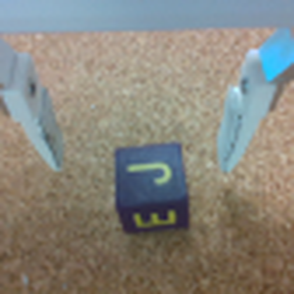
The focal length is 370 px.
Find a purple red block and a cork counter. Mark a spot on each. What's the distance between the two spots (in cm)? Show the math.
Purple red block: at (152, 190), depth ≈ 18.3 cm
Cork counter: at (148, 61), depth ≈ 28.3 cm
Offset across the image ≈ 8.8 cm
Depth offset = 28.3 - 18.3 = 10.0 cm
Distance = sqrt(offset across the image^2 + depth offset^2) = sqrt(8.8^2 + 10.0^2) = 13.3 cm
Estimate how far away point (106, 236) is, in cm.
20.9
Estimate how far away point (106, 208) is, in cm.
21.8
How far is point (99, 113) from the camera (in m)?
0.259
